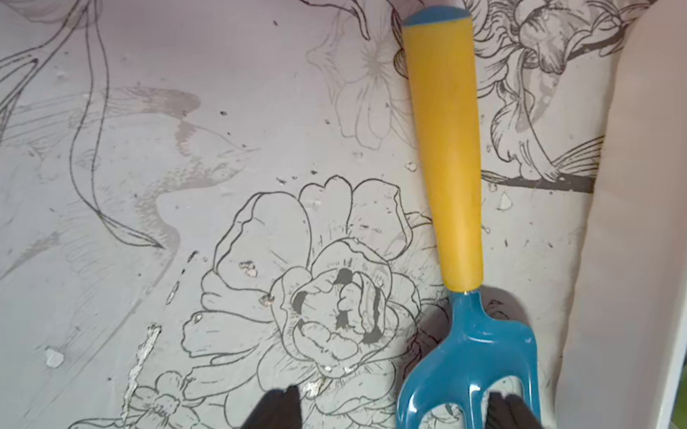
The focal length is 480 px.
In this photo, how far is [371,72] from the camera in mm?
177

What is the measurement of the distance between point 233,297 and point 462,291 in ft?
0.287

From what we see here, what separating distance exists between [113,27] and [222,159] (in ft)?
0.168

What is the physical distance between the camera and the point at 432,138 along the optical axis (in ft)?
0.567

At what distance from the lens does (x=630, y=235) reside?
0.183 meters

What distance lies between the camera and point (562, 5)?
0.186 metres

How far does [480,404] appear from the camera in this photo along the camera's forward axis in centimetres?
22.6

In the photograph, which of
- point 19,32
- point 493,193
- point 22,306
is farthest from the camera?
point 493,193

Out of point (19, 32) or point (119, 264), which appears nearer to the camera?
point (19, 32)

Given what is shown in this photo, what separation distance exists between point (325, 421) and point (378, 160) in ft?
0.345

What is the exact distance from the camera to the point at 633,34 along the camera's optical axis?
185 millimetres

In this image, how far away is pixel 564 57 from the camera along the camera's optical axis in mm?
193

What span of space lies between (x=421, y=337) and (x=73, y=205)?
14.1 cm

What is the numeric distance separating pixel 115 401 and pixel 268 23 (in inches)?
5.36

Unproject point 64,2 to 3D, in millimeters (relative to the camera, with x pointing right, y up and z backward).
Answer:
(-84, 61, -150)

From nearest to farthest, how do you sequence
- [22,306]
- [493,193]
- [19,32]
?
[19,32]
[22,306]
[493,193]

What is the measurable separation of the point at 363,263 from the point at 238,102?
7.7 cm

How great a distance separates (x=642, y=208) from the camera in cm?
17.6

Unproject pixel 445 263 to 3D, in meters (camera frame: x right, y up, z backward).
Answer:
(0.042, -0.017, -0.192)

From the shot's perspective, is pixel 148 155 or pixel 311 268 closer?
pixel 148 155

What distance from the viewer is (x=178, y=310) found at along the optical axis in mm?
187

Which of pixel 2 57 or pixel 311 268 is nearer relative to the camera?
pixel 2 57

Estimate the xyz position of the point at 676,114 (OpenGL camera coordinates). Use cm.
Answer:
(12.1, 3.4, -15.9)
